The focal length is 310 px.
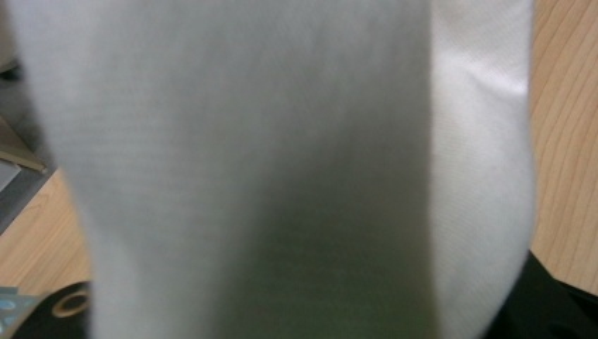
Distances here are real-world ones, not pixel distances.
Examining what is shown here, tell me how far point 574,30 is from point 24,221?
0.494 meters

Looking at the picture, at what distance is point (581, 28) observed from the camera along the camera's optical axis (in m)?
0.213

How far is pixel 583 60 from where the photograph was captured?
204 millimetres

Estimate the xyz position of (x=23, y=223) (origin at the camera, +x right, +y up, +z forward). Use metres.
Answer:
(-0.271, -0.053, 0.298)

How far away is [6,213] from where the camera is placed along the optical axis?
1.236 meters

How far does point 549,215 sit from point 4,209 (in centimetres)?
169.3

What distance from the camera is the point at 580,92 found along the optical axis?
0.197m

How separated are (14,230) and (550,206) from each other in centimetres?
44.3

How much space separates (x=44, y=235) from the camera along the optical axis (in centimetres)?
28.5

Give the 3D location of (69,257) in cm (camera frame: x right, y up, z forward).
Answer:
(-20.2, -7.7, 26.7)

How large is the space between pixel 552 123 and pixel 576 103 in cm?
2.0

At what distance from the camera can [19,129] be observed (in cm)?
141.3

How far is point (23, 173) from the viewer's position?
1.202 m

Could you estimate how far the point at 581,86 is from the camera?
0.198 m

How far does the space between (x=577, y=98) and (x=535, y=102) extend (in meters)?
0.023

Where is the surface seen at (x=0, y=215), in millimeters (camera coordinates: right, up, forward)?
(-1196, -183, 1220)

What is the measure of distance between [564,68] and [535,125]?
0.157 ft

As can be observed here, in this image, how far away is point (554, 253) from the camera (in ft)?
0.554
